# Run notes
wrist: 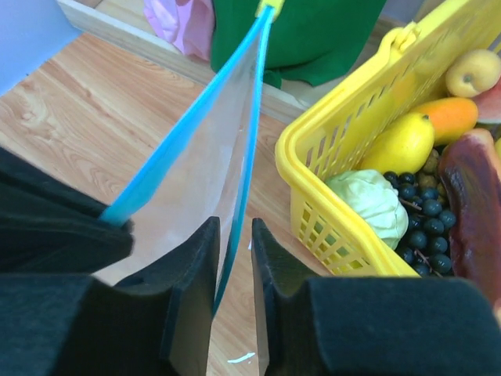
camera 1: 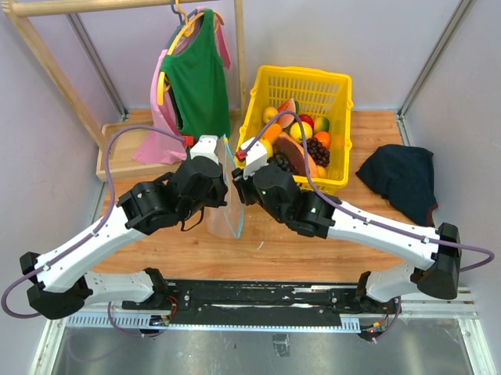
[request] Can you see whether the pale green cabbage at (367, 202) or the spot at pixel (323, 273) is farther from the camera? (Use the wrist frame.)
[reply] the spot at pixel (323, 273)
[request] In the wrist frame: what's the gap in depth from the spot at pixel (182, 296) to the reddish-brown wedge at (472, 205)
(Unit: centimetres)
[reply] around 25.1 cm
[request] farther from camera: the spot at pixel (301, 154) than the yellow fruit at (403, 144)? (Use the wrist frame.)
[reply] no
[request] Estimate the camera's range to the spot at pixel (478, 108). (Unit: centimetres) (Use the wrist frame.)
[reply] around 43.9 cm
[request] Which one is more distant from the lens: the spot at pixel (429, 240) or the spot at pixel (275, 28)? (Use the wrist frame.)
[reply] the spot at pixel (275, 28)
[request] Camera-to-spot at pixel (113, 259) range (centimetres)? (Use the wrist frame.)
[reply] around 13.3 cm
